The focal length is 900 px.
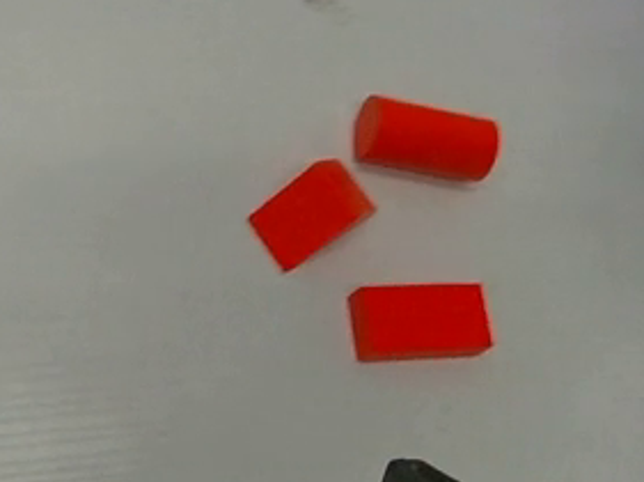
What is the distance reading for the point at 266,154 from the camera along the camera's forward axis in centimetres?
35.5

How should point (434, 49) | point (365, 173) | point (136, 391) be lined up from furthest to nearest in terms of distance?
point (434, 49), point (365, 173), point (136, 391)

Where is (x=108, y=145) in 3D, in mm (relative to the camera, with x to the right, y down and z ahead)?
(-78, -35, 330)

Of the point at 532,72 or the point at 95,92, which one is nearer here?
the point at 95,92

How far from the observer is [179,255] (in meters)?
0.325

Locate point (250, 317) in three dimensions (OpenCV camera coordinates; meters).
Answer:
(-0.026, 0.028, 0.327)

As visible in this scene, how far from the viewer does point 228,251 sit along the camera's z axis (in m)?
0.333

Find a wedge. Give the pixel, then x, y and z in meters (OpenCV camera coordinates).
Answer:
(312,216), at (-0.004, -0.008, 0.336)

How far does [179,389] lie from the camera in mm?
306

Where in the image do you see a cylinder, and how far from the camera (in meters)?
(427,138), 0.355 meters

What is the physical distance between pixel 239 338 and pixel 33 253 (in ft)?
0.260

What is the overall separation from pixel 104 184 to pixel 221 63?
0.073m

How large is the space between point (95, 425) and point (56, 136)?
107 millimetres

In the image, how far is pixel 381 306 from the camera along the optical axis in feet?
1.104

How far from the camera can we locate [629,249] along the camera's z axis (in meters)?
0.410

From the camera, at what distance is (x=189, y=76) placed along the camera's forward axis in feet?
1.162

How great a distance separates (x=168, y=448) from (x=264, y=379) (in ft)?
0.145

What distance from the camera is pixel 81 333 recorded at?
299 millimetres

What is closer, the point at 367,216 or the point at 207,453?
the point at 207,453
